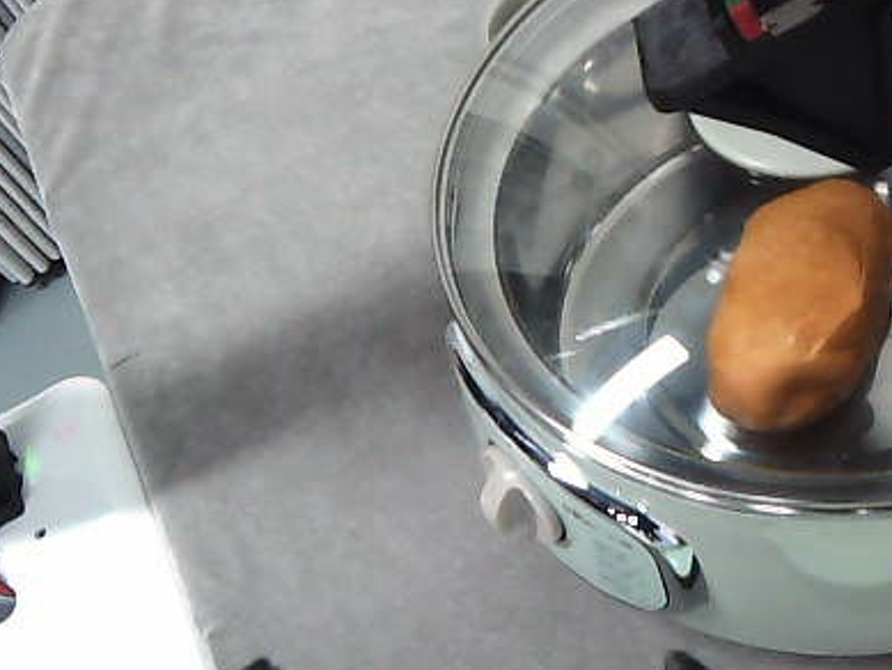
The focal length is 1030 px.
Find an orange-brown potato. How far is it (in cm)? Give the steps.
Pixel: (801, 320)
Edges: (725, 280), (886, 334)
Apparent span = sqrt((886 - 725)^2 + (334 - 280)^2) = 170 px
Physical span: about 5.5 cm
Distance from the camera = focal length * physical span / apparent span = 1030 * 5.5 / 170 = 33.3 cm
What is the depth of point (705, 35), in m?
0.275
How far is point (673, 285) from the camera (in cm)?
42.2
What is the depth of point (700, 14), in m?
0.276
